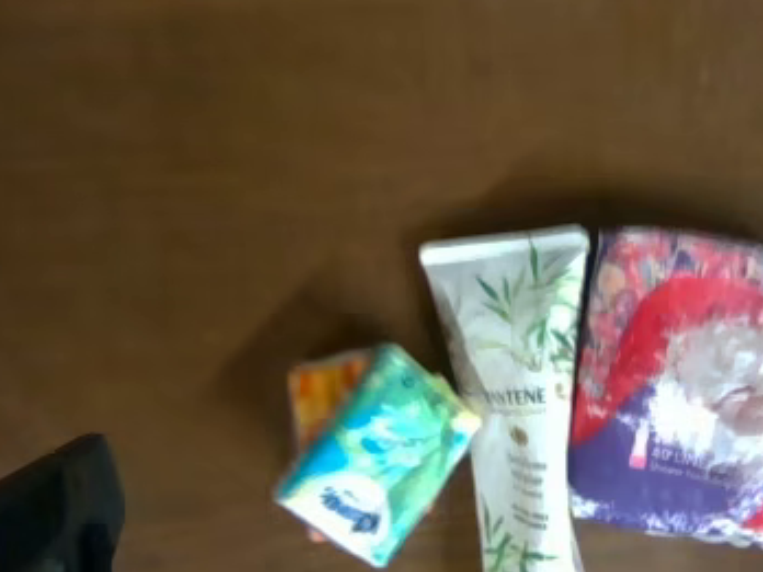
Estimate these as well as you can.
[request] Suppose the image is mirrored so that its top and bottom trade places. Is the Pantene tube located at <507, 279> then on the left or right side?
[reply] right
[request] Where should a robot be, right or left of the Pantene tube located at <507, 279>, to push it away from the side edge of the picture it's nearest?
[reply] right
